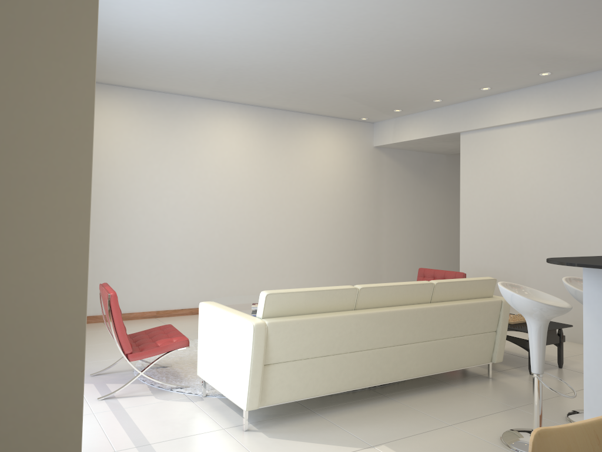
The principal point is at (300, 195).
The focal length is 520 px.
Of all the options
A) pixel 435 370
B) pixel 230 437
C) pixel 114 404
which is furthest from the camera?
pixel 435 370

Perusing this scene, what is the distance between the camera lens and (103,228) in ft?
22.8

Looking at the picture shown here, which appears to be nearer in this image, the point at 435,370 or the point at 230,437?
the point at 230,437

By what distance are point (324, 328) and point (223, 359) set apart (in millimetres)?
766

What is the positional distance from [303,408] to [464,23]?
3.55 m

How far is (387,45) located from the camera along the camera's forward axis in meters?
5.28

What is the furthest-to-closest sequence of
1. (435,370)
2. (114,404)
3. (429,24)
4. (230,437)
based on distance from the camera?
(429,24) → (435,370) → (114,404) → (230,437)

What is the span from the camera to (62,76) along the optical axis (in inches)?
54.1

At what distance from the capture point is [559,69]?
5.99m

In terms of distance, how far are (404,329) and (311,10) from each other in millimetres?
2744

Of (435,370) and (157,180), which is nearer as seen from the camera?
(435,370)

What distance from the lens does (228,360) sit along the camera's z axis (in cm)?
363

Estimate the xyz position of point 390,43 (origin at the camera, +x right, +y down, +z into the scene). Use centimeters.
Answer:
(90, -152, 525)

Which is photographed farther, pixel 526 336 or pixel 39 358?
pixel 526 336

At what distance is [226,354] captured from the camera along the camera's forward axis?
3.66 m

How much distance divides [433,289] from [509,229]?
3.30 m

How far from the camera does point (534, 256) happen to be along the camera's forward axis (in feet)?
22.0

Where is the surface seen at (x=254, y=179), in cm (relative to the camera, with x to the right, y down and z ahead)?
(-73, -24, 816)

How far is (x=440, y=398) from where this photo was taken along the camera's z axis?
4.16 meters

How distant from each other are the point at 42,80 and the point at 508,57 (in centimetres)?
530

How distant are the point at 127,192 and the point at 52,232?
19.8ft

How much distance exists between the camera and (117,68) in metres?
6.31

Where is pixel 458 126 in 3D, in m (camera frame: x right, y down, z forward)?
(2.35, -1.03, 7.78)
